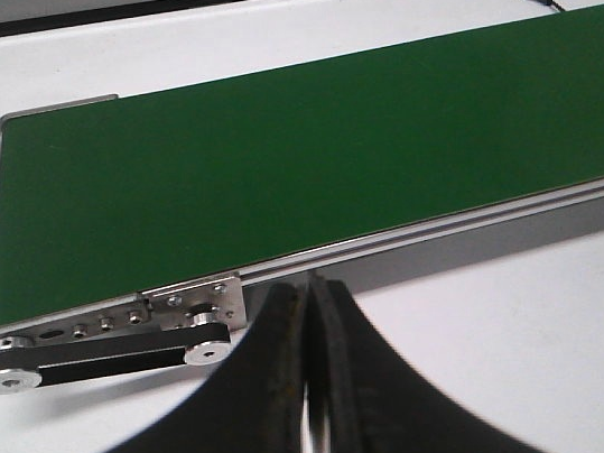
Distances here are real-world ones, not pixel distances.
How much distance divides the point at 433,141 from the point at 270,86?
0.118 m

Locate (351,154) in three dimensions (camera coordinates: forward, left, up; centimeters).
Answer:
(34.6, -3.1, 4.6)

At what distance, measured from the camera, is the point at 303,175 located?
1.106 ft

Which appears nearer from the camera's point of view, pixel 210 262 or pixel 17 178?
pixel 210 262

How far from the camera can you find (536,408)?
1.078 feet

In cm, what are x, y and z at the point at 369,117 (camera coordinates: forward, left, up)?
(36.2, -4.5, 7.3)

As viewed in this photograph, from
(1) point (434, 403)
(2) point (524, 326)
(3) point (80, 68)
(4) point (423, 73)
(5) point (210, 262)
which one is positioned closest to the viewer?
(1) point (434, 403)

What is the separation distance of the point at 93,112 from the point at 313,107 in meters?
0.147

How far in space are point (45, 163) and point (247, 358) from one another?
0.305 meters

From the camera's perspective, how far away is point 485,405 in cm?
33.0

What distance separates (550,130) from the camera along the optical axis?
0.353m

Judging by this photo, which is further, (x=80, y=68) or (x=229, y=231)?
(x=80, y=68)

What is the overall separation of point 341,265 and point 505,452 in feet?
0.947

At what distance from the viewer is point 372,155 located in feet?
1.131

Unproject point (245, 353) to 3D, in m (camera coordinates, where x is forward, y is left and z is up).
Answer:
(0.089, 0.009, -0.020)

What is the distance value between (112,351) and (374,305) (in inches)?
6.48

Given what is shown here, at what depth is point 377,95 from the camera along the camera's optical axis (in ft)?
1.224

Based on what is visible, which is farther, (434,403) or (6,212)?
(6,212)

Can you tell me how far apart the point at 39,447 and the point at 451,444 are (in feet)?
1.052

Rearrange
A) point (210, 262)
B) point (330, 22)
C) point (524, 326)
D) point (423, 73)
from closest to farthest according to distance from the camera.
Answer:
point (210, 262) < point (524, 326) < point (423, 73) < point (330, 22)

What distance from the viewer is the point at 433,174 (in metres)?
0.335

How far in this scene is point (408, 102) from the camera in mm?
369

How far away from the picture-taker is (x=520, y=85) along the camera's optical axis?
1.231ft
